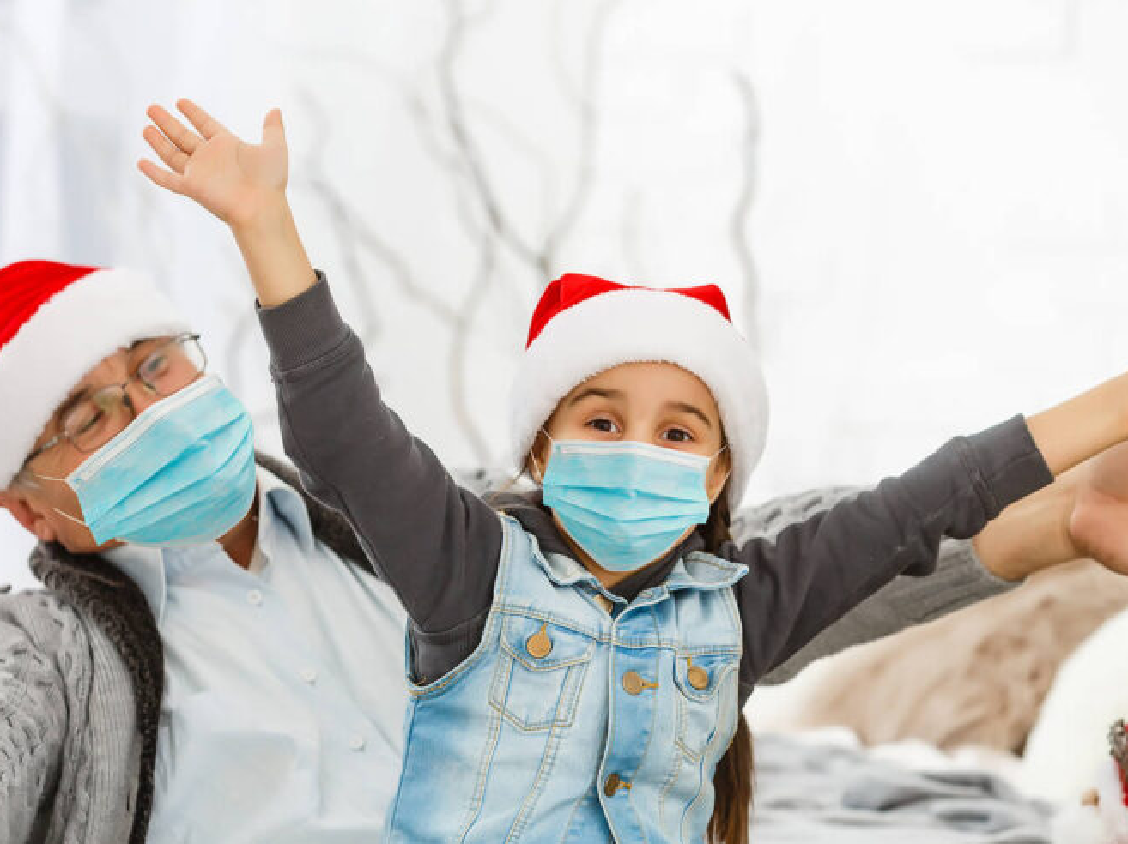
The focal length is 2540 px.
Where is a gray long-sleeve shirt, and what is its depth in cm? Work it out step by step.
Position in the image: (469, 530)
Endpoints: (301, 467), (1046, 482)
Span in pixels = √((1046 - 301)² + (482 - 467)²) = 745 px
True span ≈ 61.9 cm
Distance from the camera = focal length × true span / span in pixels = 2540 × 61.9 / 745 = 211.0 cm
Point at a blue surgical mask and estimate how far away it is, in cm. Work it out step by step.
Position in the image: (170, 470)
Endpoints: (84, 524), (249, 422)
Span in pixels = √((249 - 84)² + (524 - 422)²) = 194 px
True span ≈ 17.1 cm
Distance from the camera = focal length × true span / span in pixels = 2540 × 17.1 / 194 = 223.9 cm
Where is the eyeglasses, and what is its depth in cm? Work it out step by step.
Position in the image: (117, 397)
Endpoints: (21, 465), (200, 345)
Span in pixels = √((200 - 21)² + (465 - 345)²) = 216 px
True span ≈ 19.5 cm
Distance from the camera = focal length × true span / span in pixels = 2540 × 19.5 / 216 = 229.3 cm
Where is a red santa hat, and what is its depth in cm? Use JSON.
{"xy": [4, 390], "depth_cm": 229.8}
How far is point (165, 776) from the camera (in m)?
2.32
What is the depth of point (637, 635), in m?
2.16
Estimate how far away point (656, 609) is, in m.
2.18
